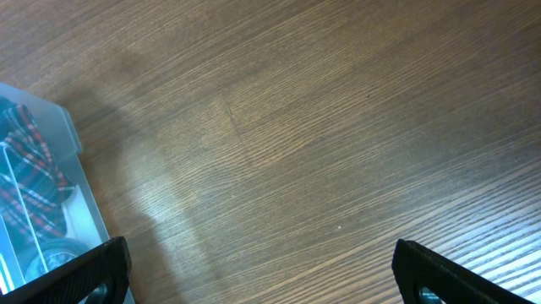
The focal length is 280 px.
Is the plaid cloth located at (46, 188) sitting left or right of the fingertips? Answer: left
How far does the hand have to reach forward to get level with the plaid cloth located at (46, 188)? (Unit: mm) Number only. Answer: 164
